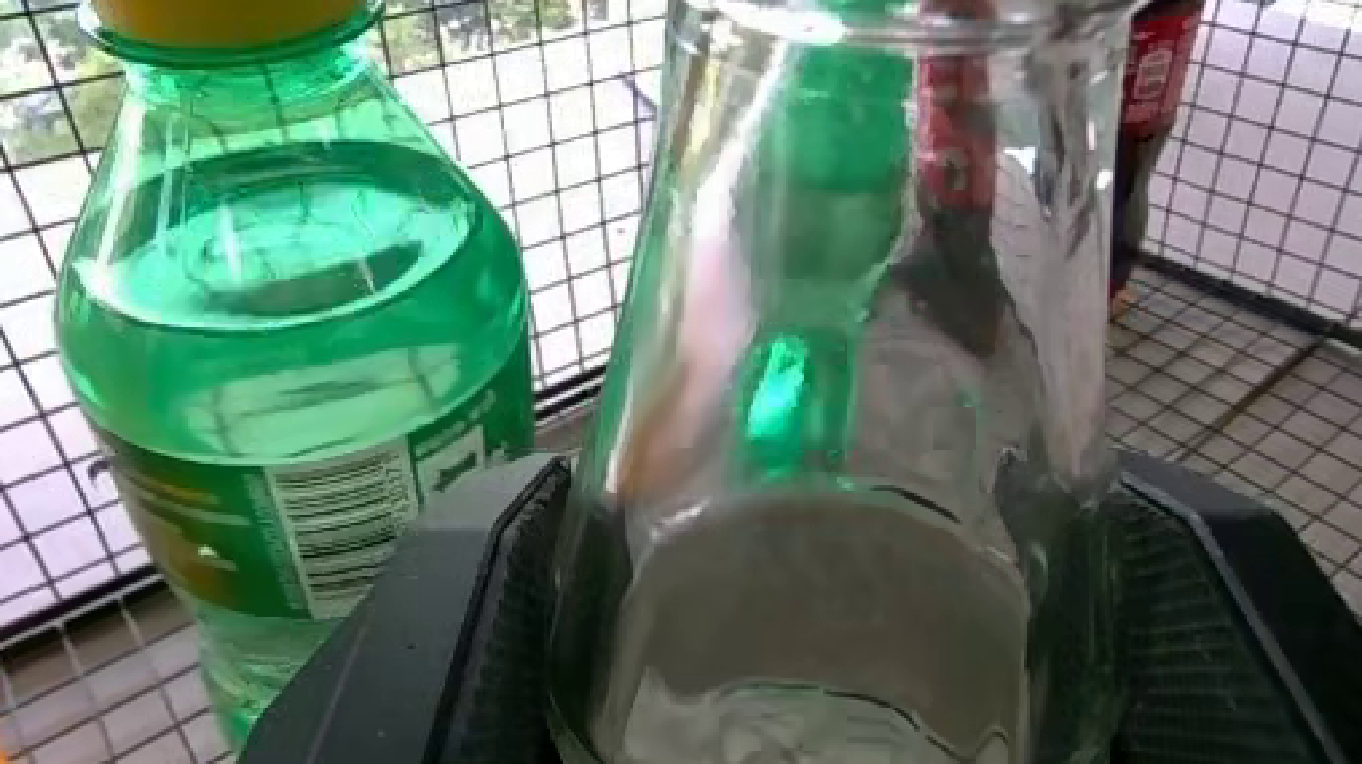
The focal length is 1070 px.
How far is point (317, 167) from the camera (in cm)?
12.7
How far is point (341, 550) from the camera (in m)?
0.135
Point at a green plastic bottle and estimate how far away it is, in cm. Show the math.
Location: (288, 357)
Opposite edges: (61, 345), (456, 165)
Size in pixels = √((456 − 61)² + (345 − 165)²) = 434 px
True size ≈ 5.4 cm
Depth = focal length × true size ÷ size in pixels = 1070 × 5.4 ÷ 434 = 13.3 cm
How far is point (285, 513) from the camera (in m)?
0.130
